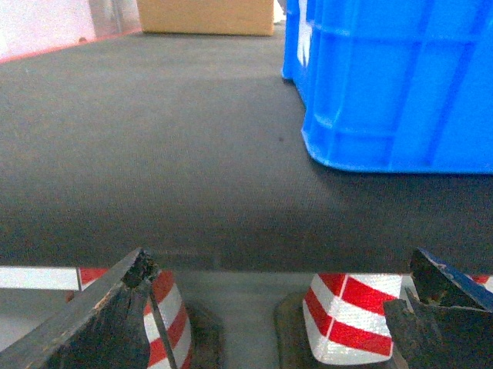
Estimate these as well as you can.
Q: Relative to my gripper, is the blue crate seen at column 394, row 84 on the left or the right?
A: Right!
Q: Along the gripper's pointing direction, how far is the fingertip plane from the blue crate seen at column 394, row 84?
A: Looks like 12.0 cm.
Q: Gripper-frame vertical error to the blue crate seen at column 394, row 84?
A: You'd move 3.1 cm up.
